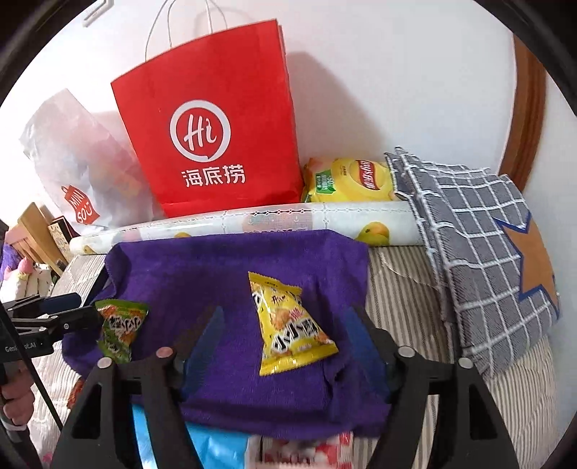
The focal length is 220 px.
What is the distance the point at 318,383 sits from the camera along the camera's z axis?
0.518ft

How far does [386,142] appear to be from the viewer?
31.7cm

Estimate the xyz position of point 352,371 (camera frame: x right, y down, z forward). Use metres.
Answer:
(0.049, 0.088, 0.138)

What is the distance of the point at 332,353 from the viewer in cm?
15.6

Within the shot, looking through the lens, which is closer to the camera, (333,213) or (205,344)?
(205,344)

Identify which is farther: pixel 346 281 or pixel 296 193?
pixel 296 193

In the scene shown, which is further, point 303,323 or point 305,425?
point 303,323

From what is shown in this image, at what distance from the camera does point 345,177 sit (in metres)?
0.31

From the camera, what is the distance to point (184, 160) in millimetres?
256

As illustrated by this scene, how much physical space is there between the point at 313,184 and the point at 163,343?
0.918ft

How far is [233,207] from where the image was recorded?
12.09 inches

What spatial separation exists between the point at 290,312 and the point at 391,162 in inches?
11.75

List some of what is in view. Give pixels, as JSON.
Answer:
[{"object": "blue packet", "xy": [216, 447]}]

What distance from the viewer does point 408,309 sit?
0.21 m

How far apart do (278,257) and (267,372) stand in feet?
0.43

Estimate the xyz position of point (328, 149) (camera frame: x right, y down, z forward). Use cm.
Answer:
(7.3, -17.0, 34.0)

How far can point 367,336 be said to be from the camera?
83 mm

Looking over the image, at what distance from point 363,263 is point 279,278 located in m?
0.09
